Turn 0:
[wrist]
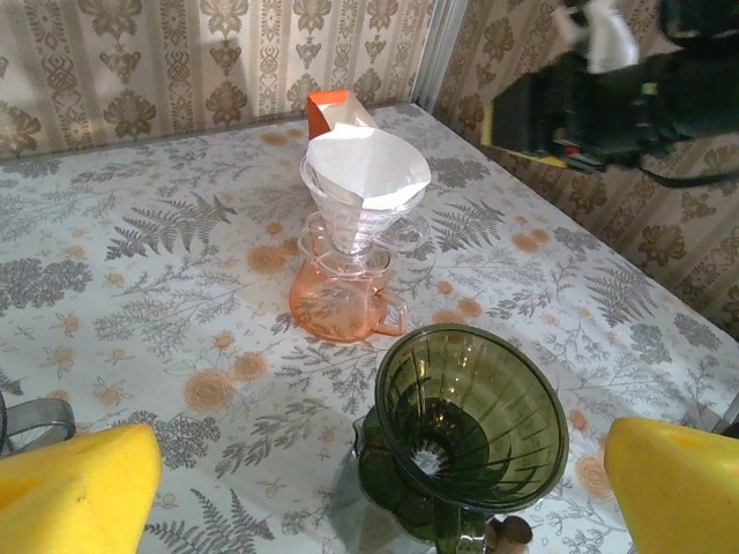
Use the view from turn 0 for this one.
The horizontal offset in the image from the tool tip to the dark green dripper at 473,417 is 6.2 centimetres right.
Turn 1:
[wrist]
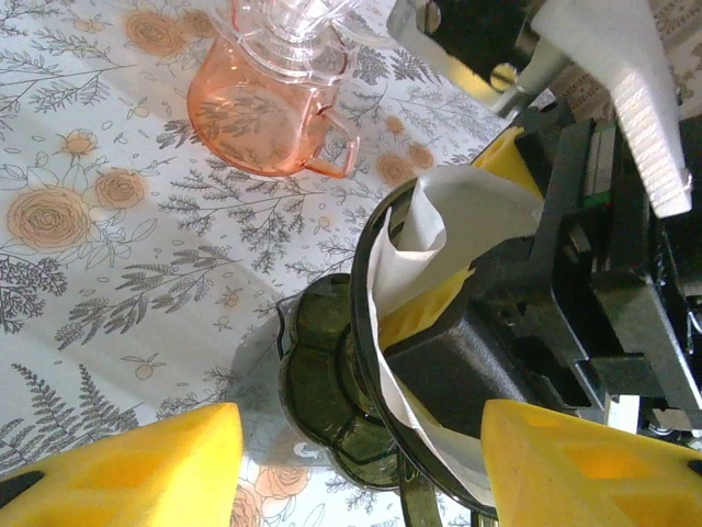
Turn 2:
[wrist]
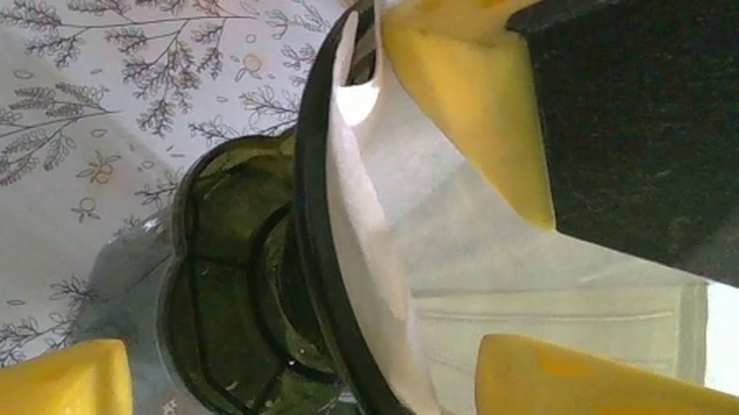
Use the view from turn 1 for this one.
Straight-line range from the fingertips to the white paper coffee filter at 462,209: 8.7 centimetres.
